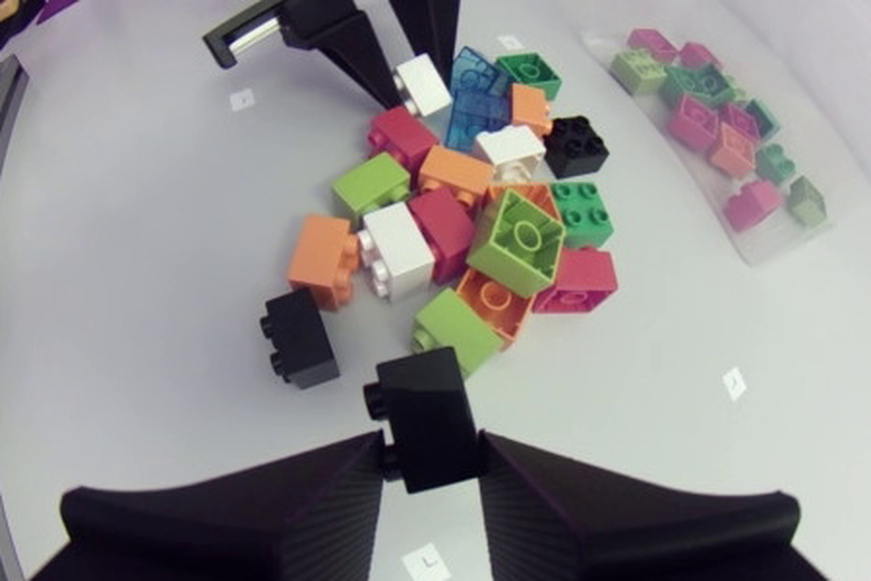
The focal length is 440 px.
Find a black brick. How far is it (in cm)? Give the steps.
Pixel: (422, 405)
Endpoints: (405, 357), (439, 484)
Apparent size = √((439 − 405)² + (484 − 357)²) = 131 px
Real size ≈ 3.0 cm
Distance = focal length × real size / apparent size = 440 × 3.0 / 131 = 10.1 cm
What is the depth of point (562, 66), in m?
0.28
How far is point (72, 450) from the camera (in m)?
0.16
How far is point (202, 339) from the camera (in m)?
0.19
